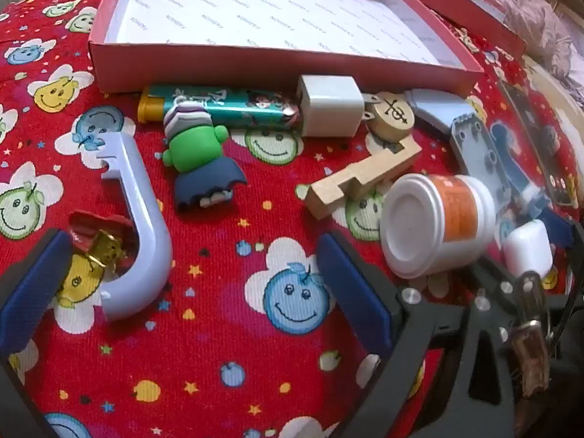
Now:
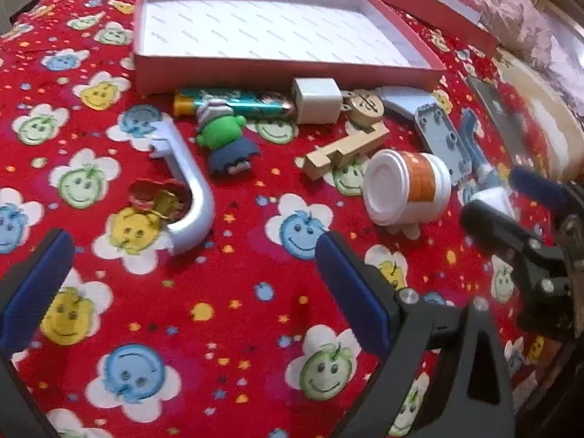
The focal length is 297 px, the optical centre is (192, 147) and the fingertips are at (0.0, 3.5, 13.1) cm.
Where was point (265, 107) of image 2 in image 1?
[259, 112]
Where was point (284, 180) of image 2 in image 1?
[278, 219]
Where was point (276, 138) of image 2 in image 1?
[273, 156]
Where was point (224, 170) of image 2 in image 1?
[193, 203]
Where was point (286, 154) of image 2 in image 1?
[285, 180]
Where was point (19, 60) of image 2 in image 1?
out of view
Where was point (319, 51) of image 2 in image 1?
[335, 42]
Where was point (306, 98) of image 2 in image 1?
[316, 102]
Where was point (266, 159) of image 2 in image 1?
[255, 188]
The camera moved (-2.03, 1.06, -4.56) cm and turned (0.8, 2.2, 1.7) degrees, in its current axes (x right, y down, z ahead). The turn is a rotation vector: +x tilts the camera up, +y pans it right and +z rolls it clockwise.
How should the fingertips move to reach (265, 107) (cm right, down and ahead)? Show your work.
In image 1: (259, 112)
Lens distortion: small
With the camera's turn undone = (259, 112) rotated by (-0.8, -2.2, -1.7) degrees = (246, 115)
Parallax in x = 246 - 265 = -19 px
Pixels from centre = 246 - 192 = 54 px
Depth = (focal length * move right - pixels from centre * move ahead) / parallax = (297 * (-2.03) - 54 * (-4.56)) / (-19) = (-602.91 - (-246.24)) / (-19) = -356.67 / (-19) = 18.8 cm
Right of the camera = (x - centre x) * depth / focal length = (265 - 192) * 18.8 / 297 = 4.6 cm
Down from the camera = (y - centre y) * depth / focal length = (107 - 147) * 18.8 / 297 = -2.5 cm
Offset = (right, down, depth) - fingertips = (4.6, -2.5, 18.8) - (0.0, 3.5, 13.1) = (4.6, -6.0, 5.7) cm
Between the fingers? no
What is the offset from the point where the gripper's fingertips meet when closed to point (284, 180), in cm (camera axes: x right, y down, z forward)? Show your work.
In image 1: (278, 219)
Lens distortion: small
With the camera's turn undone = (278, 219) rotated by (-0.8, -2.2, -1.7) degrees = (268, 220)
Parallax in y = 220 - 180 = 40 px
Pixels from centre = 220 - 147 = 73 px
Depth = (focal length * move down - pixels from centre * move ahead) / parallax = (297 * 1.06 - 73 * (-4.56)) / 40 = (314.82 - (-332.88)) / 40 = 647.7 / 40 = 16.2 cm
Right of the camera ≈ 5.2 cm
Down from the camera ≈ 1.9 cm
Offset = (right, down, depth) - fingertips = (5.2, 1.9, 16.2) - (0.0, 3.5, 13.1) = (5.2, -1.6, 3.1) cm
Between the fingers? no
